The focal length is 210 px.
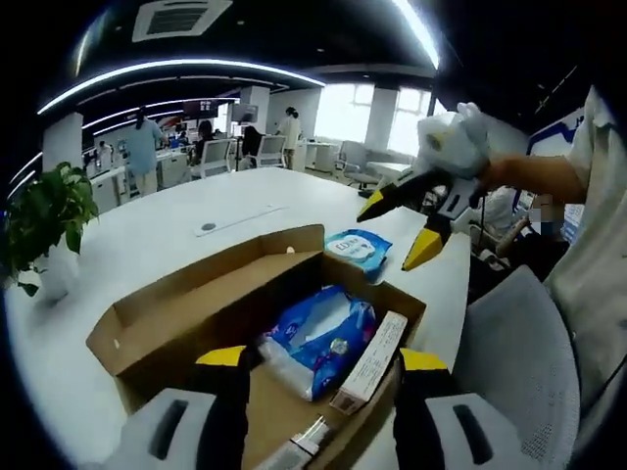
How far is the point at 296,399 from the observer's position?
0.609 ft

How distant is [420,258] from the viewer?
17.6 centimetres

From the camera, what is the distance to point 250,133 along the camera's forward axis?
2615 mm

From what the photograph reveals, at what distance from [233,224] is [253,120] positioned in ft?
11.758

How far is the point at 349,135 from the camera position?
4256 millimetres

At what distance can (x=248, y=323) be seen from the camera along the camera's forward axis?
0.206 m

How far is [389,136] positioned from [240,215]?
4.452m

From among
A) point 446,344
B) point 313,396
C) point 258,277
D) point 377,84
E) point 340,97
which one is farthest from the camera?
point 340,97

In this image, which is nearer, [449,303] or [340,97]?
[449,303]

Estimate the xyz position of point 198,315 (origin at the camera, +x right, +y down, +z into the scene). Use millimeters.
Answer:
(-122, 59, 170)

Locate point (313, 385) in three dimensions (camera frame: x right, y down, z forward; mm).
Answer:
(-10, 131, 180)

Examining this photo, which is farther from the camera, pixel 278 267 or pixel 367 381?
pixel 278 267

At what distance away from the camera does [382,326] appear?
0.213 meters

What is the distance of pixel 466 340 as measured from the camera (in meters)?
0.285

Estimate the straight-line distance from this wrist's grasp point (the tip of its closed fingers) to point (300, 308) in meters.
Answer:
0.115

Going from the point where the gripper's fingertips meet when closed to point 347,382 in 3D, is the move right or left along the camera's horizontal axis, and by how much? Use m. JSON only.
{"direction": "right", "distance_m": 0.024}

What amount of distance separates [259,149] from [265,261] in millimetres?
2807

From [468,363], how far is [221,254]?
45.4 cm

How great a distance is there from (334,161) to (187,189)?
4073mm

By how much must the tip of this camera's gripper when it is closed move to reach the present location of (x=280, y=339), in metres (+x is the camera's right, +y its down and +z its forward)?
(-0.042, 0.037, 0.077)

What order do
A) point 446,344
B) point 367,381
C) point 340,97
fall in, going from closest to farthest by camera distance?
point 367,381 < point 446,344 < point 340,97

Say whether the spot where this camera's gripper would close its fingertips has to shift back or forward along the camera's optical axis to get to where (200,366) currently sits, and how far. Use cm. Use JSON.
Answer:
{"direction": "back", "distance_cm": 5.6}

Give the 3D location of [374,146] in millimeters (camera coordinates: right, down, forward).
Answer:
(1158, -2452, 4074)

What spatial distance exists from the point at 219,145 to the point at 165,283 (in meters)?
2.507

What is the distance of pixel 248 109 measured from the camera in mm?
2768

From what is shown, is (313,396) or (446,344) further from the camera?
(446,344)

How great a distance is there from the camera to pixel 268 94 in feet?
15.112
